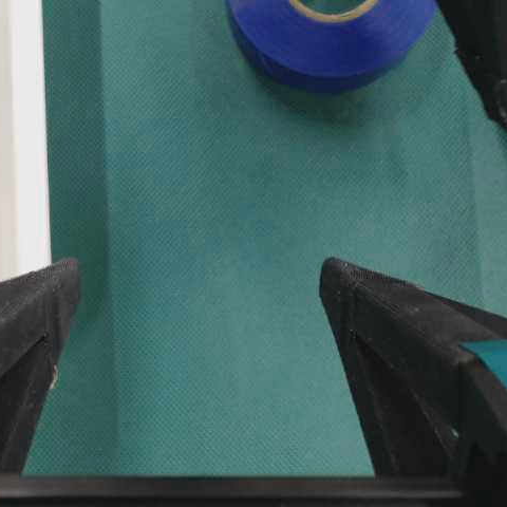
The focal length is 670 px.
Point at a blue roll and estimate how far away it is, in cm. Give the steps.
Pixel: (311, 50)
Opposite edges: (240, 46), (411, 46)
Apparent size = 411 - 240 = 171 px
True size ≈ 5.8 cm
Depth = focal length × true size / apparent size = 670 × 5.8 / 171 = 22.7 cm
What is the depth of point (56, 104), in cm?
24.8
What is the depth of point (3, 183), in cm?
24.1
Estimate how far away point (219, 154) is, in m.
0.243
